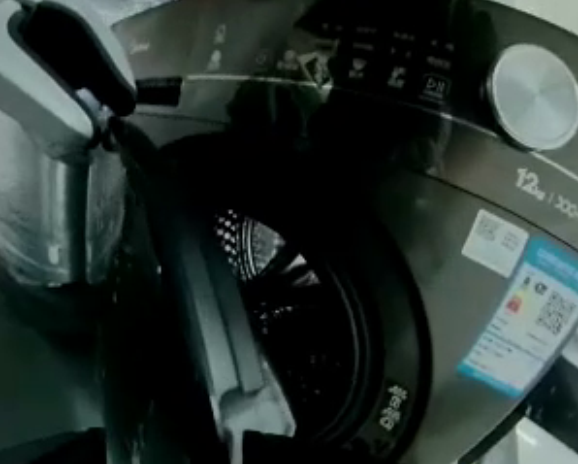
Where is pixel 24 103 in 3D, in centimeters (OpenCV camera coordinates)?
(-12.9, -7.7, 10.9)

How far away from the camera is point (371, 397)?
0.870 feet

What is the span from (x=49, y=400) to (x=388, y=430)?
79.4 cm

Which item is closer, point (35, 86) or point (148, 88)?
point (35, 86)

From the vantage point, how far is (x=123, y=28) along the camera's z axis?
0.327 metres

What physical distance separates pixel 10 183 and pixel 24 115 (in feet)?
2.485

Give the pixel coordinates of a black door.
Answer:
(169, 375)

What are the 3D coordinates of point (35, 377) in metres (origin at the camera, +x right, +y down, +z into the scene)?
(-0.683, 0.401, 0.536)

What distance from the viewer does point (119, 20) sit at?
33.0 centimetres

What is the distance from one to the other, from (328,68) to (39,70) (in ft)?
0.646

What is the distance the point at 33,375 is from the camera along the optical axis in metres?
0.537

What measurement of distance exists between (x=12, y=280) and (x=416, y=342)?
104.0cm

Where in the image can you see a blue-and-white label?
(526, 305)

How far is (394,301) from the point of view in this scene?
24.2 centimetres

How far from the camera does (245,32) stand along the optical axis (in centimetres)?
25.1

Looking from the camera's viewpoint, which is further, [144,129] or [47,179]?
[47,179]

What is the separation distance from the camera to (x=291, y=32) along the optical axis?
0.234 metres

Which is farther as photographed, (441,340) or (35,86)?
(441,340)

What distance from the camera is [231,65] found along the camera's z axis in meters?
0.262
